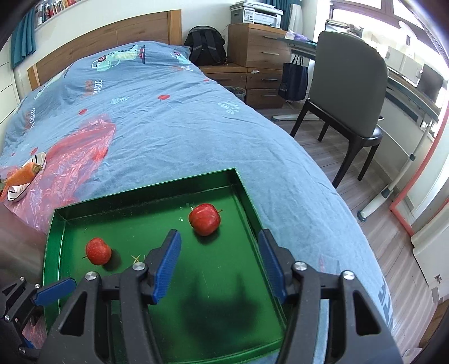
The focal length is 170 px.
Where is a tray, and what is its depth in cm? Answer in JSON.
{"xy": [219, 312], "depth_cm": 14.1}
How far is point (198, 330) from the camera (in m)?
0.13
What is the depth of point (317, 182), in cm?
26.0
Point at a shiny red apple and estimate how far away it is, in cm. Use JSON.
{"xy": [204, 220], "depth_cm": 18.1}
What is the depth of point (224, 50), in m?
1.17
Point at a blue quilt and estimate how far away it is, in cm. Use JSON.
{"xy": [181, 125], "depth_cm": 35.2}
